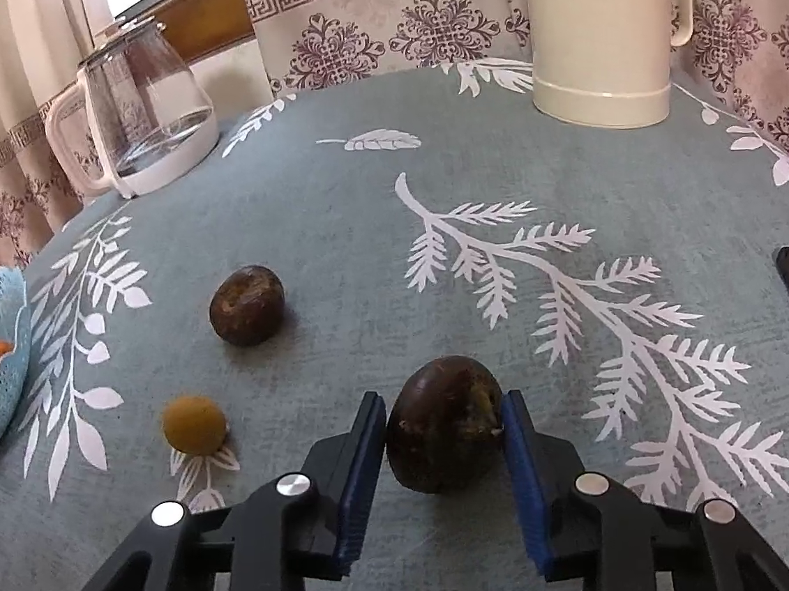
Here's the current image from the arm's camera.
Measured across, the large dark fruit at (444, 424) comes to three centimetres.
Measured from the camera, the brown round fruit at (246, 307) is nineteen centimetres away.
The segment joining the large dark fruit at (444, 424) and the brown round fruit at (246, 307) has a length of thirteen centimetres.
